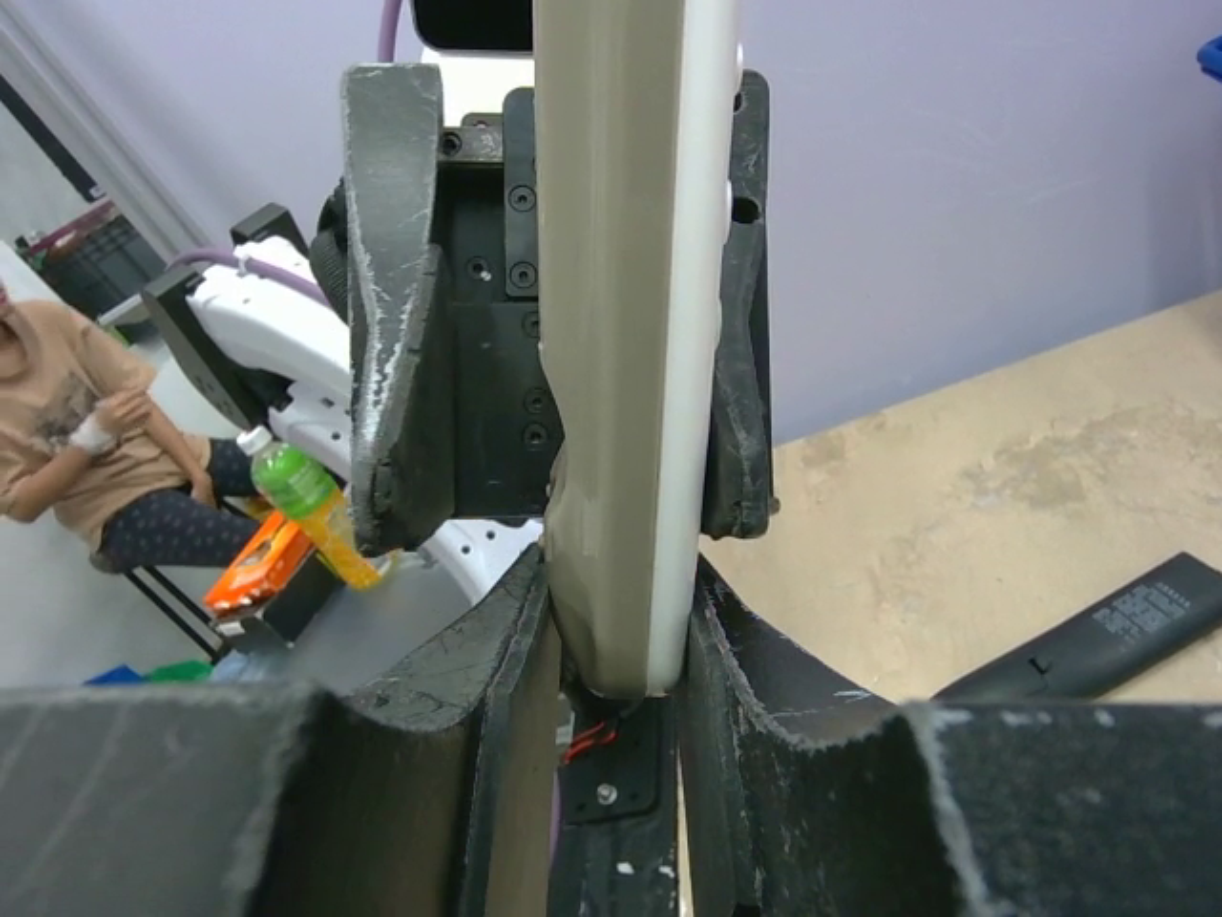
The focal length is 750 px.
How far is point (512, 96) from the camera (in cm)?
17.3
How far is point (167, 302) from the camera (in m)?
0.40
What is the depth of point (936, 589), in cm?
52.6
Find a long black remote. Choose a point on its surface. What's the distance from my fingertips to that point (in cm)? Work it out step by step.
Where the fingertips would meet: pixel (619, 560), depth ≈ 14.9 cm
Long black remote: pixel (1169, 606), depth ≈ 42.3 cm
Forward = object depth - fingertip depth = 42.3 - 14.9 = 27.4 cm
Right of the fingertips ≈ 31.1 cm
Down from the fingertips ≈ 6.0 cm
Distance = √(forward² + right² + down²) = √(27.4² + 31.1² + 6.0²) = 41.9 cm
